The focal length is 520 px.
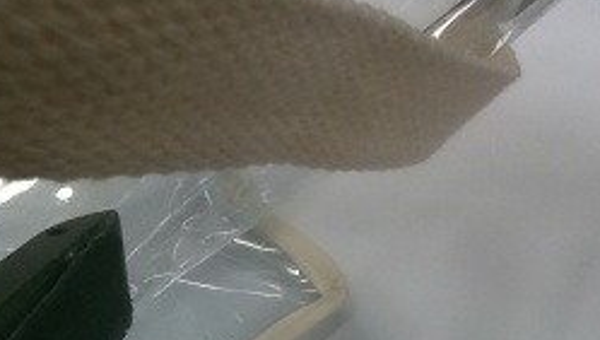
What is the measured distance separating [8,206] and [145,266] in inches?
2.58

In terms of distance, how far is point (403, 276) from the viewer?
20.2 centimetres

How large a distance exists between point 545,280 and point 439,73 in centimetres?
16.7

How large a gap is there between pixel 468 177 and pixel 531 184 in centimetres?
3.4

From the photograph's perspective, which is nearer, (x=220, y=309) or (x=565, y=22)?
(x=220, y=309)

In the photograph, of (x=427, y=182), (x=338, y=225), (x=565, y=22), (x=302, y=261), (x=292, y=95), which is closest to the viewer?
(x=292, y=95)

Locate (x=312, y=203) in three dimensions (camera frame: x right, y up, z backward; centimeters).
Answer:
(0.5, -1.5, -22.8)

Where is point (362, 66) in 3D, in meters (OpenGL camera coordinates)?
(0.008, 0.013, -0.067)

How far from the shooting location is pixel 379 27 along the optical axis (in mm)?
62

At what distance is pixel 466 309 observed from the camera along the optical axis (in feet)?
0.630

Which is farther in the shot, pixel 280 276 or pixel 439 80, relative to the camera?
pixel 280 276

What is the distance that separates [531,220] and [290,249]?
12.1 cm

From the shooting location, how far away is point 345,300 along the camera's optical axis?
7.33 inches

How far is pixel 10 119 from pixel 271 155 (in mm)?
33

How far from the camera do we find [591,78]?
384 millimetres

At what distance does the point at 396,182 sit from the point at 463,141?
0.063 metres

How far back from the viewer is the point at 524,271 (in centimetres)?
21.3

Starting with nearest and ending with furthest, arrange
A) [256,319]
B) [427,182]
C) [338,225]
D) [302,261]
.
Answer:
[256,319] < [302,261] < [338,225] < [427,182]

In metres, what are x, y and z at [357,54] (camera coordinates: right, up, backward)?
(0.007, 0.014, -0.064)

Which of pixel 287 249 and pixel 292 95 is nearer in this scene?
pixel 292 95

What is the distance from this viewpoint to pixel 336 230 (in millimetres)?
217

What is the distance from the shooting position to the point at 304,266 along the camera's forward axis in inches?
7.56

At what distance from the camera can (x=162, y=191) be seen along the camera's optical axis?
218 mm
